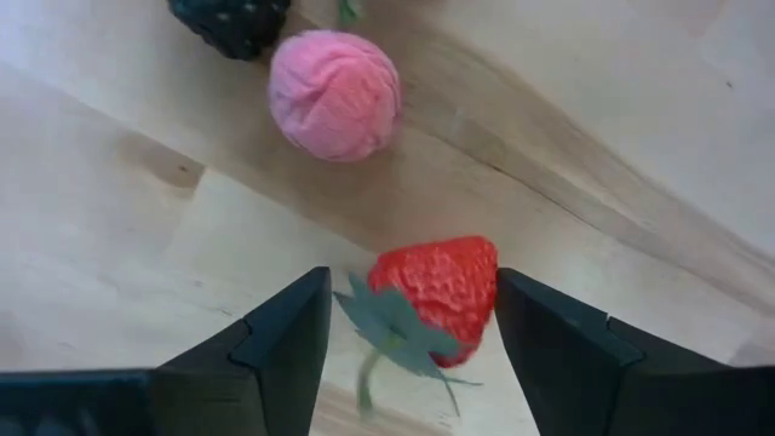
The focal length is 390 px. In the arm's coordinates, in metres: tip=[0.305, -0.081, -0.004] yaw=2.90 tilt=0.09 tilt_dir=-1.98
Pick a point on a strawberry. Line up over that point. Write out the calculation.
Strawberry: at (437, 297)
Where the gripper would land: (426, 286)
Offset right in the image ≈ 0.003 m
Offset up in the image ≈ 0.002 m
Image right, in the arm's axes = (cos(yaw), sin(yaw)) = (cos(2.90), sin(2.90)) = (-0.971, 0.239)
Image up, in the arm's axes = (-sin(yaw), cos(yaw)) = (-0.239, -0.971)
Move = offset right × image right + offset up × image up = 0.003 × (-0.971, 0.239) + 0.002 × (-0.239, -0.971) = (-0.003, -0.001) m
Goal = tip + move = (0.305, -0.081) + (-0.003, -0.001) = (0.302, -0.082) m
Length of the move = √((-0.003)² + (-0.001)²) = 0.003 m
Lined up already (within 0.02 m)? 0.003 < 0.02, so yes
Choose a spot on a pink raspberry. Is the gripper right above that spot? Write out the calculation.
Pink raspberry: at (333, 93)
Where the gripper would land: (426, 286)
Offset right in the image ≈ -0.020 m
Offset up in the image ≈ 0.050 m
Image right, in the arm's axes = (cos(yaw), sin(yaw)) = (cos(2.90), sin(2.90)) = (-0.971, 0.239)
Image up, in the arm's axes = (-sin(yaw), cos(yaw)) = (-0.239, -0.971)
Move = offset right × image right + offset up × image up = -0.020 × (-0.971, 0.239) + 0.050 × (-0.239, -0.971) = (0.007, -0.053) m
Goal = tip + move = (0.305, -0.081) + (0.007, -0.053) = (0.312, -0.134) m
Length of the move = √(0.007² + (-0.053)²) = 0.053 m
Lined up (within 0.02 m)? 0.053 ≥ 0.02, so no
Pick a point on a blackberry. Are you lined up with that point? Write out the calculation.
Blackberry: at (230, 18)
Where the gripper would land: (426, 286)
Offset right in the image ≈ -0.041 m
Offset up in the image ≈ 0.064 m
Image right, in the arm's axes = (cos(yaw), sin(yaw)) = (cos(2.90), sin(2.90)) = (-0.971, 0.239)
Image up, in the arm's axes = (-sin(yaw), cos(yaw)) = (-0.239, -0.971)
Move = offset right × image right + offset up × image up = -0.041 × (-0.971, 0.239) + 0.064 × (-0.239, -0.971) = (0.025, -0.072) m
Goal = tip + move = (0.305, -0.081) + (0.025, -0.072) = (0.330, -0.153) m
Length of the move = √(0.025² + (-0.072)²) = 0.076 m
Lined up (within 0.02 m)? 0.076 ≥ 0.02, so no
